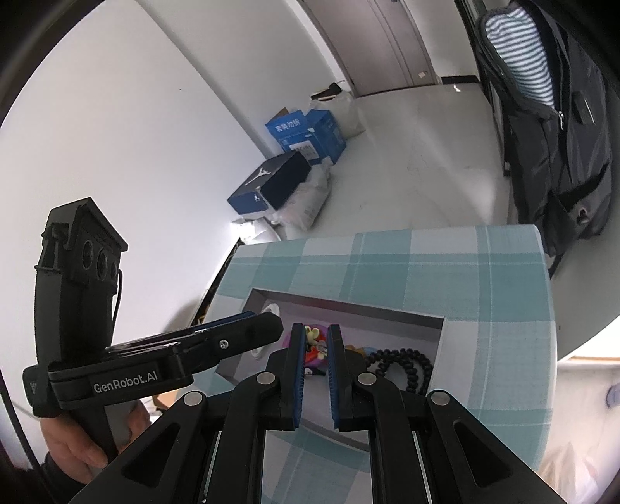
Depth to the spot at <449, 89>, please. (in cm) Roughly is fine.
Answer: It's roughly 130 cm from the lens.
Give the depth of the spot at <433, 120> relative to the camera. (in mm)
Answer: 1122 mm or so.
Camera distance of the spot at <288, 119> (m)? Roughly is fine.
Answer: The spot at <288, 119> sits about 1.08 m away.
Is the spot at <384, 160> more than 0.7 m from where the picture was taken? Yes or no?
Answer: Yes
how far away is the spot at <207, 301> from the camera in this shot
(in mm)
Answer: That's 1002 mm.
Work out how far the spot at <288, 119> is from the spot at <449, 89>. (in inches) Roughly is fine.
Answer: Close to 56 in.
